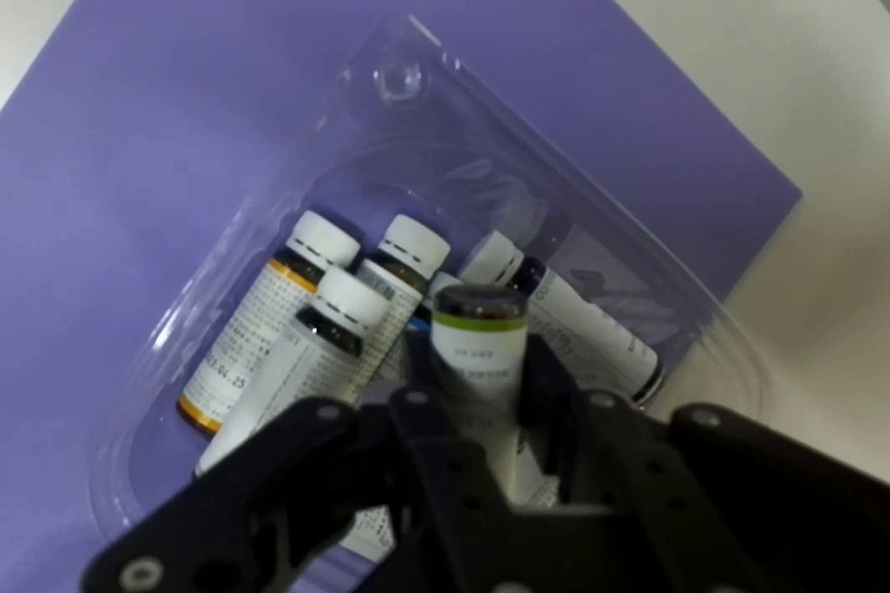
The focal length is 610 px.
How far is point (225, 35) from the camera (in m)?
0.20
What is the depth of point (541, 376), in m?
0.15
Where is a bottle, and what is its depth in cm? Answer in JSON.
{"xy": [318, 250], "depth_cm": 19.2}
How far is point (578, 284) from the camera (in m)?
0.24
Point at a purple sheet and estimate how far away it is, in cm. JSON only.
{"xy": [170, 90], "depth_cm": 19.6}
